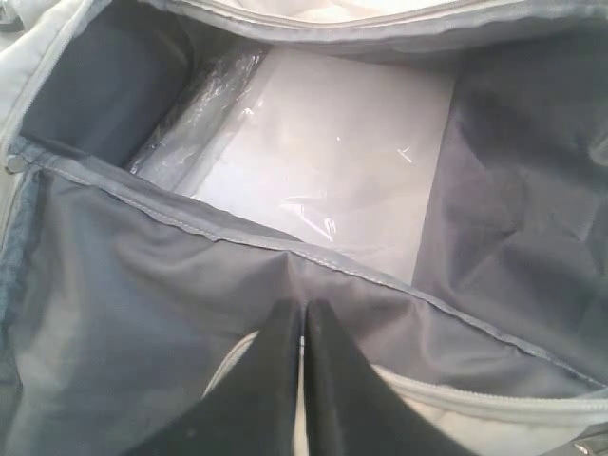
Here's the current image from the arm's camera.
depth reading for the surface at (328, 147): 36.2 centimeters
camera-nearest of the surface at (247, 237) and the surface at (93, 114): the surface at (247, 237)
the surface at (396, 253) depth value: 31.7 centimeters
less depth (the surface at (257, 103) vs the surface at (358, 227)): the surface at (358, 227)
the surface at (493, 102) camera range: 29.0 centimeters
